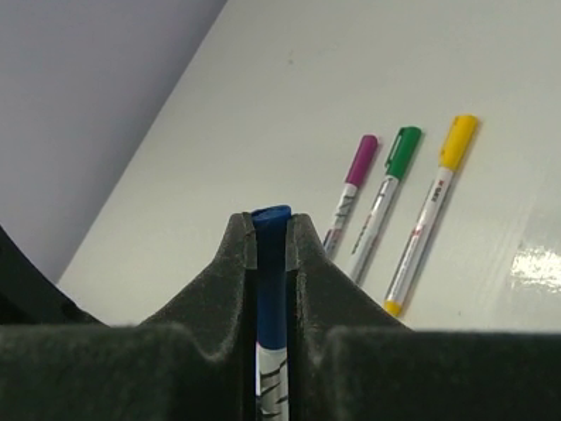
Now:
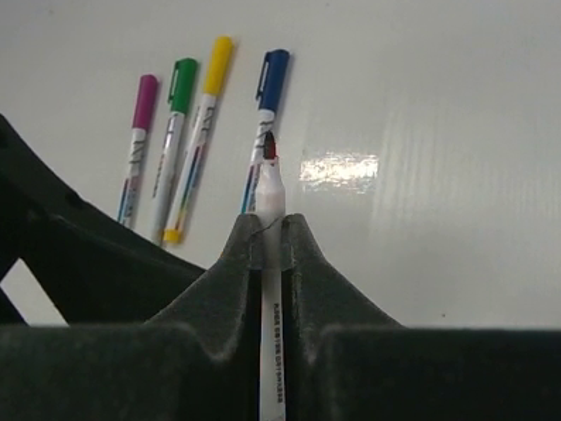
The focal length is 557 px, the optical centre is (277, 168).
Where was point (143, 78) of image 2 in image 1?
[365, 137]
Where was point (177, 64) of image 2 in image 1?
[401, 130]
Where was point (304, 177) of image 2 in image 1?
[516, 273]
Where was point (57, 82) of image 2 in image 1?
[283, 125]
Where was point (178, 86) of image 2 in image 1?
[398, 152]
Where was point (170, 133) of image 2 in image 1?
[381, 195]
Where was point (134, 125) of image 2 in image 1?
[348, 180]
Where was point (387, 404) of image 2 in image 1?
on the gripper
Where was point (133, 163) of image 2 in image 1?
[339, 216]
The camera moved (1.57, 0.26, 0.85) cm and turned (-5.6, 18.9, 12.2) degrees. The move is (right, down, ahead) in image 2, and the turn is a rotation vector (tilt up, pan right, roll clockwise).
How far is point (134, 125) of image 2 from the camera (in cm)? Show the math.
Match in image 1: (348, 180)
Lens distortion: small
Without the rotation = (348, 180) rotated by (5.6, -18.9, -12.2) degrees = (159, 130)
Shift in x = 159 - 134 = 25 px
Pixels from centre = 159 - 277 = -118 px
Depth = (focal length * move right - pixels from centre * move ahead) / shift = (557 * 1.57 - (-118) * 0.85) / 25 = (874.49 - (-100.3)) / 25 = 974.79 / 25 = 39.0 cm
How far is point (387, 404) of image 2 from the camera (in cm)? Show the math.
Match in image 1: it moves with the camera, so can't triangulate
Estimated depth ≈ 3.2 cm
